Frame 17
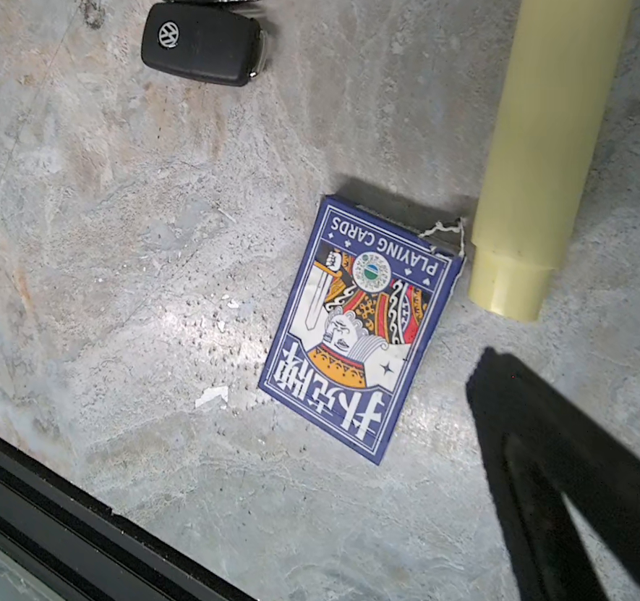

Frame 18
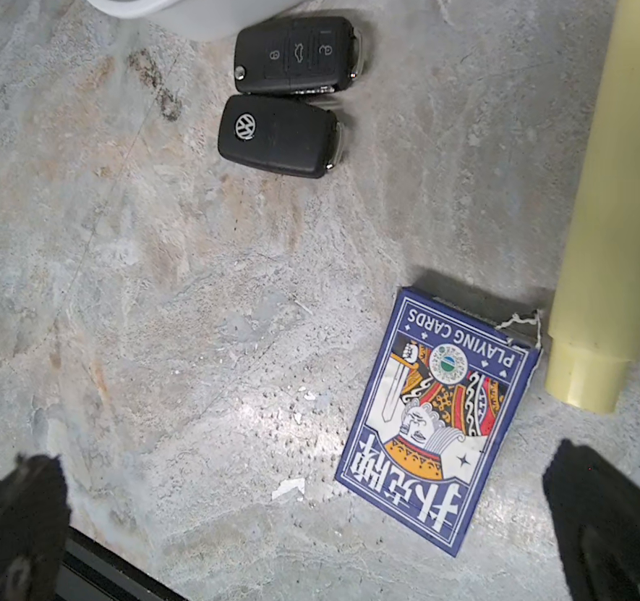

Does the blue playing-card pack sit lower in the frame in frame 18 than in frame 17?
Yes.
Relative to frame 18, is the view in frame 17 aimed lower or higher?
Lower.
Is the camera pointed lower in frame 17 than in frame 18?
Yes.
